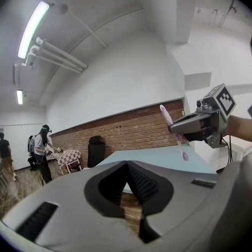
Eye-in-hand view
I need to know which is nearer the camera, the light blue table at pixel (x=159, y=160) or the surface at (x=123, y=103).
The light blue table at pixel (x=159, y=160).
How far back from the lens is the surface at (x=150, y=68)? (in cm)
About 87.4 cm.
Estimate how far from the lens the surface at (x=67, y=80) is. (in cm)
About 163.0 cm.
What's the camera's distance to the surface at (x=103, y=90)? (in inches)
About 46.6 in.
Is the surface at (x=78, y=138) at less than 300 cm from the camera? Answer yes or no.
Yes.
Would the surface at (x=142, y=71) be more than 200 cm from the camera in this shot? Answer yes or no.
No.
